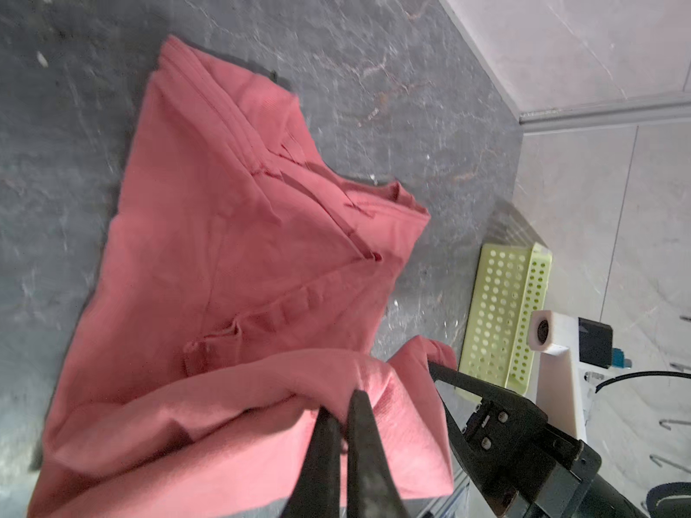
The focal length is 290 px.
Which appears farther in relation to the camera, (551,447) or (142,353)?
(551,447)

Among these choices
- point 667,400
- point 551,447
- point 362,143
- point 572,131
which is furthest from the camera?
point 572,131

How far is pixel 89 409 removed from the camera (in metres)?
0.16

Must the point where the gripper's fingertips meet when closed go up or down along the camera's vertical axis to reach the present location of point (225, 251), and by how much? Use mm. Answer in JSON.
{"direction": "up", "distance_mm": 53}

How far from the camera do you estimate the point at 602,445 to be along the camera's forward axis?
1.864 ft

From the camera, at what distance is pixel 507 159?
58.3 centimetres

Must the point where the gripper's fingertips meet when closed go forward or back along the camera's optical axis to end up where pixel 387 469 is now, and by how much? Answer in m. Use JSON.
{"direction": "back", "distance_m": 0.029}

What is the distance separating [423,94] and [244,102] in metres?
0.24

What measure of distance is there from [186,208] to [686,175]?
76.7 centimetres

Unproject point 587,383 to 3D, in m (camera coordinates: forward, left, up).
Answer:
(0.208, -0.172, -0.083)

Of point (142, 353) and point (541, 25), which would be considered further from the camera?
point (541, 25)

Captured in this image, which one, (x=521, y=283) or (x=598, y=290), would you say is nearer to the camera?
(x=521, y=283)

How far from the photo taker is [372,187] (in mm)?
300

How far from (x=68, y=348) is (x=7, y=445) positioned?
0.05 m

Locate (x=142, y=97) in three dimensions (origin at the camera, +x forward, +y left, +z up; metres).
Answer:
(0.157, 0.112, 0.084)

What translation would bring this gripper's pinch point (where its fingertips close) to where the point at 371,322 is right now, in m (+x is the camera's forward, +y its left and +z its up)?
(0.204, -0.028, -0.012)

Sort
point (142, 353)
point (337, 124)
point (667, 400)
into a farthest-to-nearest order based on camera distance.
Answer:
point (667, 400) > point (337, 124) > point (142, 353)

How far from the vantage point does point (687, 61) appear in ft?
1.40

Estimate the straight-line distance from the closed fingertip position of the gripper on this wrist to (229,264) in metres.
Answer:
0.14

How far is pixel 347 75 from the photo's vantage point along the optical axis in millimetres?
257

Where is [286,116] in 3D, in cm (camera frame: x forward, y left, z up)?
(20.7, 4.3, 9.7)

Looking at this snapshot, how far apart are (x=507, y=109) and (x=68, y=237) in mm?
650

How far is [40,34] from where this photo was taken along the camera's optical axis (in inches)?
5.05

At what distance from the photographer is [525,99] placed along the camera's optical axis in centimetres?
58.2

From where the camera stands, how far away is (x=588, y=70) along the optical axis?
0.47 metres

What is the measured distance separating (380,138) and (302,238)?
137mm

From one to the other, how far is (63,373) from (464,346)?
0.54m
